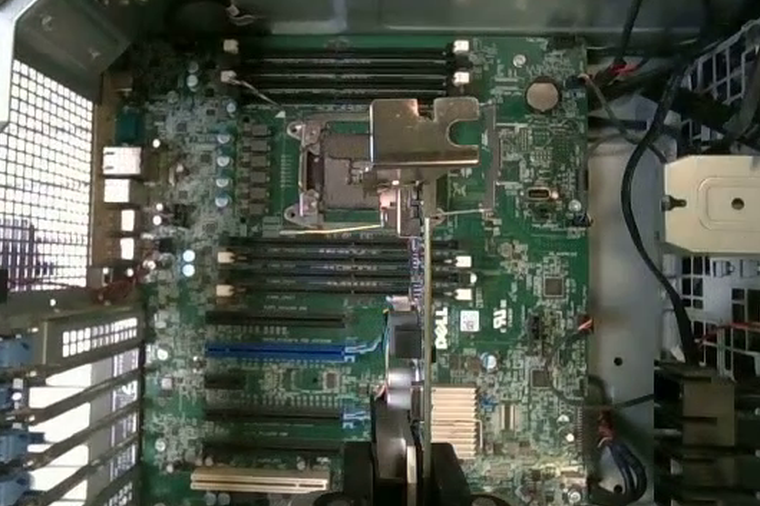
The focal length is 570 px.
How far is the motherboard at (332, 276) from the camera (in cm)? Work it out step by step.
Real span: about 28.6 cm
Opposite edges: (142, 283), (586, 267)
Span in pixels = sqrt((586 - 142)^2 + (283 - 267)^2) = 444 px
Distance from the camera = focal length * real span / span in pixels = 570 * 28.6 / 444 = 36.7 cm
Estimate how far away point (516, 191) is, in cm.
36.2
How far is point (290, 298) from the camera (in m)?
0.364
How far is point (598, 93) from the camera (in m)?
0.347
